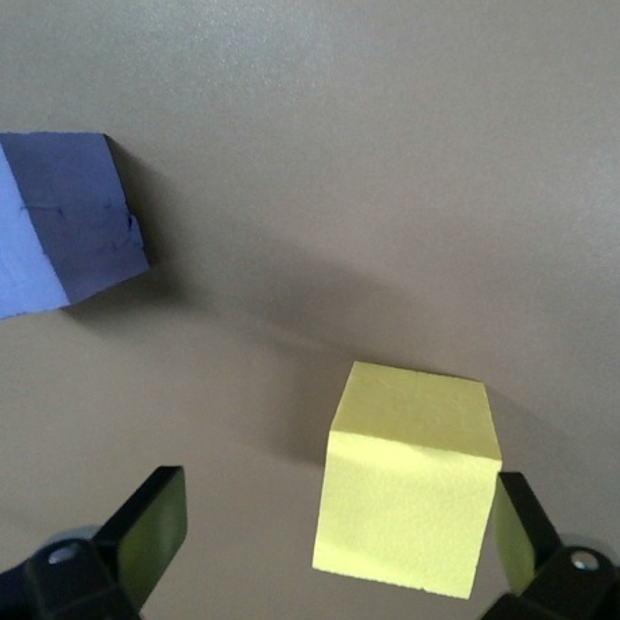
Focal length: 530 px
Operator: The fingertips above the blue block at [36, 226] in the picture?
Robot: no
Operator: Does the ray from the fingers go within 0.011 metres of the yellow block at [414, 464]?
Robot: no
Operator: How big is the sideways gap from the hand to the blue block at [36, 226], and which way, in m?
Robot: left by 0.106 metres
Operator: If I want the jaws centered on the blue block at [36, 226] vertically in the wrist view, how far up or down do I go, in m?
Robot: up by 0.086 metres
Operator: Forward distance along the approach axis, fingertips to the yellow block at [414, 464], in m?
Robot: about 0.017 metres
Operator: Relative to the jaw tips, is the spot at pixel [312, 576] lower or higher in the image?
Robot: lower
